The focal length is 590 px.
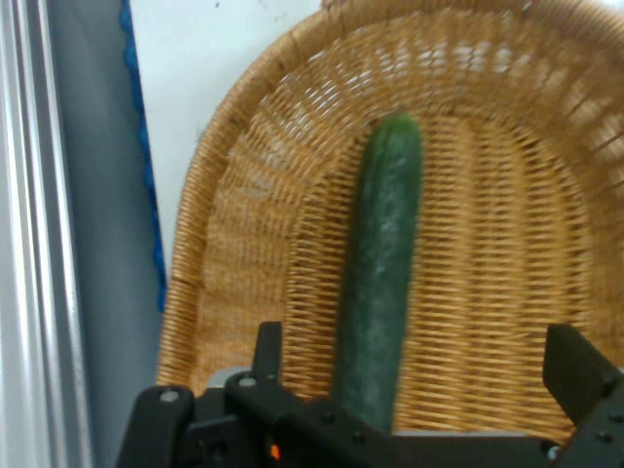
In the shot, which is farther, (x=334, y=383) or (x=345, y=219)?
(x=345, y=219)

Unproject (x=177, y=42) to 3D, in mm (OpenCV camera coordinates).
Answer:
(-100, -142, 440)

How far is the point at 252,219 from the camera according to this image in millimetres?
374

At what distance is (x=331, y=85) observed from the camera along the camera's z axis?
368mm

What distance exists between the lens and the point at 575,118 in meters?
0.335

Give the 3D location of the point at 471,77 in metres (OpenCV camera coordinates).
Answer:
(0.095, -0.093, 0.354)

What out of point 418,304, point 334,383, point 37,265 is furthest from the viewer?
point 37,265

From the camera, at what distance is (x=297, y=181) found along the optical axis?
1.248 ft

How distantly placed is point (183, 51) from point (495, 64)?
22.4cm

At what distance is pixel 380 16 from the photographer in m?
0.344

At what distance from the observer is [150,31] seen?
0.449 m

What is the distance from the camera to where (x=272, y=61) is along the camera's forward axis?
347 millimetres

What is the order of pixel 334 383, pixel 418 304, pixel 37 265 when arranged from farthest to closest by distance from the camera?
1. pixel 37 265
2. pixel 418 304
3. pixel 334 383

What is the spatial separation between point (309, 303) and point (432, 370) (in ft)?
0.272

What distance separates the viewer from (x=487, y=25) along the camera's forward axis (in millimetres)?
333

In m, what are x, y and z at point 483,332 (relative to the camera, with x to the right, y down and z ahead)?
(0.097, 0.057, 0.339)

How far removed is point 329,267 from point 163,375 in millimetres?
117

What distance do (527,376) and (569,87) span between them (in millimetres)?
161

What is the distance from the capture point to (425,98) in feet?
1.204

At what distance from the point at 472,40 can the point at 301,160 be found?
0.124 meters

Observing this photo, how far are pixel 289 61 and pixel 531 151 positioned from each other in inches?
6.05

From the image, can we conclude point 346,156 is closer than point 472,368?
No
